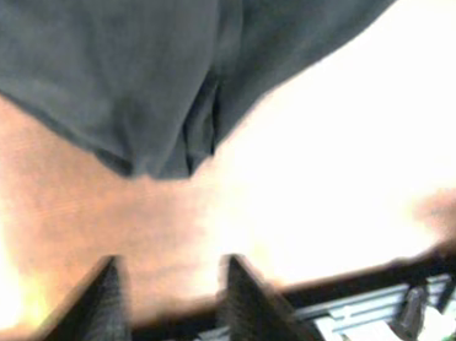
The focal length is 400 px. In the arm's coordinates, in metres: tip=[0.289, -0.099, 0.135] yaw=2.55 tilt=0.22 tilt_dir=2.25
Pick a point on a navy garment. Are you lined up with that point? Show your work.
Navy garment: pixel (133, 19)
Going straight down, the gripper lands at: (120, 66)
Gap right in the picture ~ 0.008 m
Gap up in the picture ~ 0.026 m
Picture right, in the arm's axes = (cos(yaw), sin(yaw)) = (cos(2.55), sin(2.55)) = (-0.830, 0.558)
Picture up, in the arm's axes = (-sin(yaw), cos(yaw)) = (-0.558, -0.830)
Move = gap right * picture right + gap up * picture up = 0.008 * (-0.830, 0.558) + 0.026 * (-0.558, -0.830) = (-0.021, -0.017) m
Goal = tip + move = (0.289, -0.099) + (-0.021, -0.017) = (0.268, -0.116) m
Distance to move = sqrt((-0.021)**2 + (-0.017)**2) = 0.027 m
Lined up (within 0.02 m)? 0.027 >= 0.02, so no
